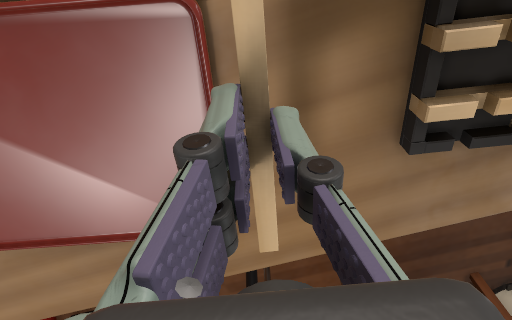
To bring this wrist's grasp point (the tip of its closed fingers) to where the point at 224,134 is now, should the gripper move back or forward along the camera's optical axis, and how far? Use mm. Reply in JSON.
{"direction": "back", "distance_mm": 36}

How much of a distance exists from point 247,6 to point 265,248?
0.445ft

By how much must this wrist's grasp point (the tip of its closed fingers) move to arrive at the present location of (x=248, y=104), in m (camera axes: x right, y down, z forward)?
(-0.005, -0.018, 0.003)

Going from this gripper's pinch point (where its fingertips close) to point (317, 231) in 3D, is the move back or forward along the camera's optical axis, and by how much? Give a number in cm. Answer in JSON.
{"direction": "back", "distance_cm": 3.8}

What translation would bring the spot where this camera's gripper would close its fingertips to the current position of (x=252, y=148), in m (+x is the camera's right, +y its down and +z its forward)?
(-0.003, 0.001, 0.016)

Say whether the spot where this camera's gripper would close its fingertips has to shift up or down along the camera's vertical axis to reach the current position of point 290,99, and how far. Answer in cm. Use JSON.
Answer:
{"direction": "up", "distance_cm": 3.7}

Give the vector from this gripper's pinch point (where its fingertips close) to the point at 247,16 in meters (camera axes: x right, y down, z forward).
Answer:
(-0.005, -0.048, -0.017)

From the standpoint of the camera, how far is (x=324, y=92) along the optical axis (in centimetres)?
21.9

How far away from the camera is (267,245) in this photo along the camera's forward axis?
188 millimetres

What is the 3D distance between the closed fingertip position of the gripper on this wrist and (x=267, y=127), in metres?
0.014

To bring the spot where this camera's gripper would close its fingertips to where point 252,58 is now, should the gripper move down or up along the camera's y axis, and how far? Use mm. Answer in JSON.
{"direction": "up", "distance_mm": 35}

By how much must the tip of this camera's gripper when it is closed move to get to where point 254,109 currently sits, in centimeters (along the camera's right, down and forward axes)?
(-0.2, -1.6, 0.5)

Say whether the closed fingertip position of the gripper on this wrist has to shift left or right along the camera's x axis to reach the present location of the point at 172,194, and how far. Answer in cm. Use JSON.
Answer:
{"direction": "left", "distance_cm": 2.2}

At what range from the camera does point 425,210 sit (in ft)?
0.940

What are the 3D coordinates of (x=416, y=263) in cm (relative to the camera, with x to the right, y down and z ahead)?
(83.9, 54.1, 159.4)

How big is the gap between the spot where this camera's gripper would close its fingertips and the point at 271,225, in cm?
6.5

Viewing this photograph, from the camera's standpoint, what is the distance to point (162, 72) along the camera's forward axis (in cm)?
20.4

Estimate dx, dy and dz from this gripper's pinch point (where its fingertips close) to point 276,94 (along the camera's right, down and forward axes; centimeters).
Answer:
(1.3, -4.0, 8.6)
